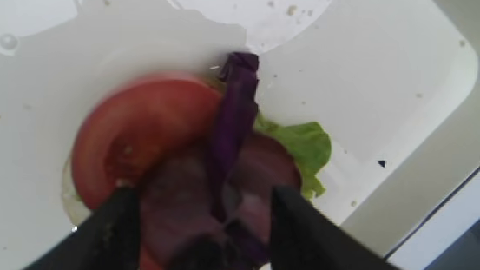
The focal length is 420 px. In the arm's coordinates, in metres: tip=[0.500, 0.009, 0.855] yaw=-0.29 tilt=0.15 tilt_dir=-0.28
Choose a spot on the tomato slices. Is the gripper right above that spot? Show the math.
Tomato slices: pixel (137, 135)
Where the gripper would land: (195, 176)
Gap right in the image ≈ -0.018 m
Gap up in the image ≈ 0.012 m
Image right, in the arm's axes = (cos(yaw), sin(yaw)) = (cos(-0.29), sin(-0.29)) = (0.958, -0.286)
Image up, in the arm's axes = (-sin(yaw), cos(yaw)) = (0.286, 0.958)
Move = gap right × image right + gap up × image up = -0.018 × (0.958, -0.286) + 0.012 × (0.286, 0.958) = (-0.014, 0.017) m
New position = tip + move = (0.500, 0.009) + (-0.014, 0.017) = (0.486, 0.026) m
Distance to move = √((-0.014)² + 0.017²) = 0.022 m
Lined up (within 0.02 m)? 0.022 ≥ 0.02, so no
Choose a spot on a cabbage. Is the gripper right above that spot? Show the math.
Cabbage: pixel (228, 149)
Where the gripper would land: (195, 176)
Gap right in the image ≈ 0.011 m
Gap up in the image ≈ 0.009 m
Image right, in the arm's axes = (cos(yaw), sin(yaw)) = (cos(-0.29), sin(-0.29)) = (0.958, -0.286)
Image up, in the arm's axes = (-sin(yaw), cos(yaw)) = (0.286, 0.958)
Move = gap right × image right + gap up × image up = 0.011 × (0.958, -0.286) + 0.009 × (0.286, 0.958) = (0.013, 0.005) m
New position = tip + move = (0.500, 0.009) + (0.013, 0.005) = (0.513, 0.014) m
Distance to move = √(0.013² + 0.005²) = 0.014 m
Lined up (within 0.02 m)? 0.014 < 0.02, so yes
